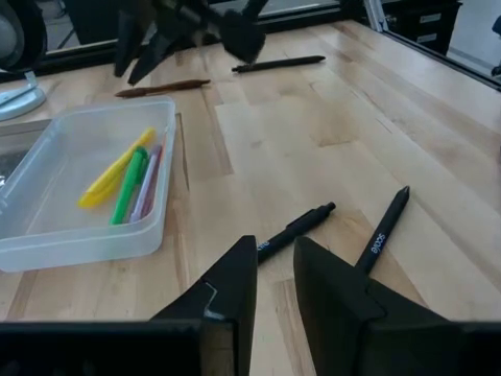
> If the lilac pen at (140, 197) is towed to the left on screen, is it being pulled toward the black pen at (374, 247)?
no
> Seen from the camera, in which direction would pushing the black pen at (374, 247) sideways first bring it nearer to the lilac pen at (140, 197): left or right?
left
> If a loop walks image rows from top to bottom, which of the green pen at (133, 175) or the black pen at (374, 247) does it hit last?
the black pen
